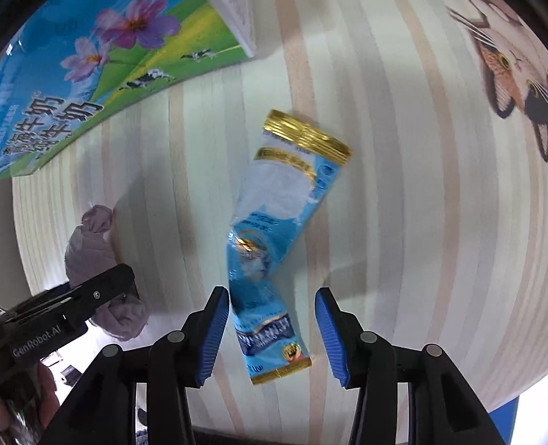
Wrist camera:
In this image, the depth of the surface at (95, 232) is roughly 13.4 centimetres.
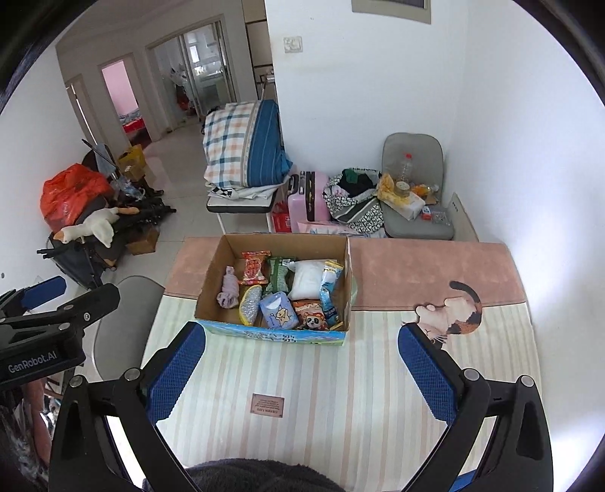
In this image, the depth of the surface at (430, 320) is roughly 48.6 centimetres.
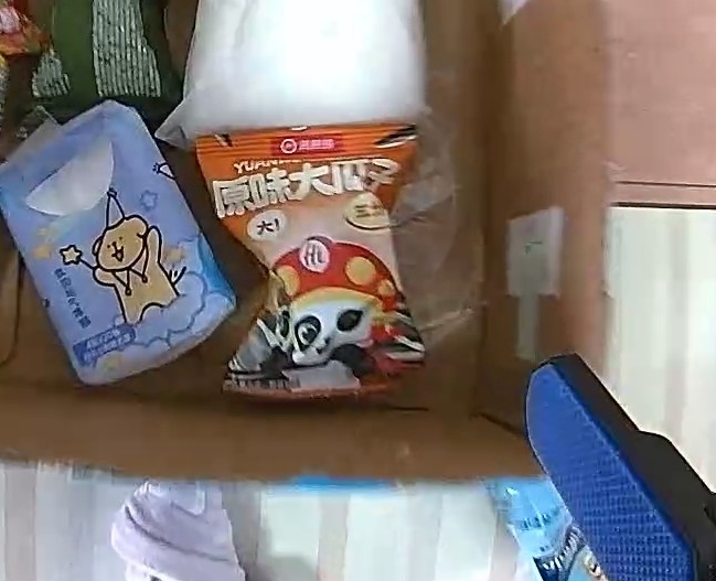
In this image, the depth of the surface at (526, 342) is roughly 22.1 centimetres.
